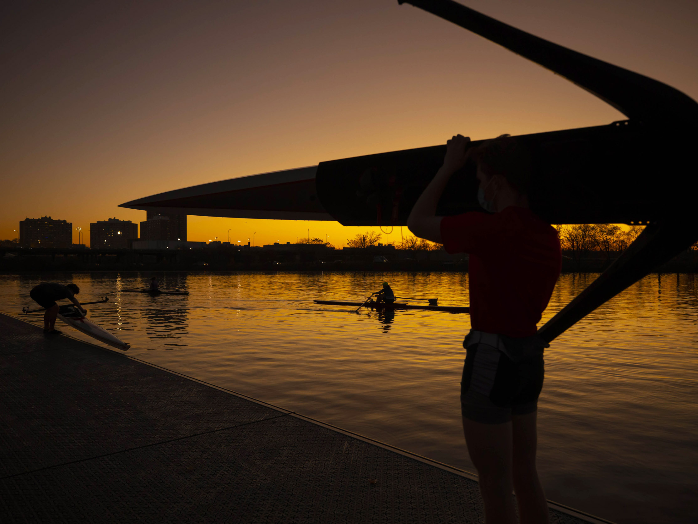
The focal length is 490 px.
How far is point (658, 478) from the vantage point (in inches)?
194

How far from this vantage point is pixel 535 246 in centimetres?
202

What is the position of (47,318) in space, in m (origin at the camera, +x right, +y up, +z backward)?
(-7.39, -1.40, -12.28)

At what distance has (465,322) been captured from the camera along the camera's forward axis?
1999 centimetres

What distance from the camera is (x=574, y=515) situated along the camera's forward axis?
3282 millimetres

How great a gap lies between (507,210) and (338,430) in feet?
12.0

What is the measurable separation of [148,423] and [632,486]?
4960mm

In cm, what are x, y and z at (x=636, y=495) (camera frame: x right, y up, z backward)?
(268, -217, -452)

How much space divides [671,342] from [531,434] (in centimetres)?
1590

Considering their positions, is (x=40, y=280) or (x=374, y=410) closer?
(x=374, y=410)

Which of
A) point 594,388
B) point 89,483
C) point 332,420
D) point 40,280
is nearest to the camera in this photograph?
point 89,483

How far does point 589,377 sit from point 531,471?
9034mm

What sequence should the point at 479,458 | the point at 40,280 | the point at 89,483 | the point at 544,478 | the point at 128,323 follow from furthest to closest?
1. the point at 40,280
2. the point at 128,323
3. the point at 544,478
4. the point at 89,483
5. the point at 479,458

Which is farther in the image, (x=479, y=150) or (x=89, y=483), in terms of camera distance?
(x=89, y=483)

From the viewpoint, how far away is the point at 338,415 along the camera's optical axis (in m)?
7.28

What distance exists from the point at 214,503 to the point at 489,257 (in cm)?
276

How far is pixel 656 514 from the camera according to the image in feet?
13.4

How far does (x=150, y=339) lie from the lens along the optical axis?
51.3 feet

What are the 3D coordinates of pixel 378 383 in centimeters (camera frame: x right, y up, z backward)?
(59, -235, -957)

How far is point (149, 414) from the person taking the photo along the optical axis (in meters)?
5.61

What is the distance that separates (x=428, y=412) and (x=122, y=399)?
4.21 meters

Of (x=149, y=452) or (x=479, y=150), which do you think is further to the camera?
(x=149, y=452)

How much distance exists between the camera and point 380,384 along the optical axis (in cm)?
942
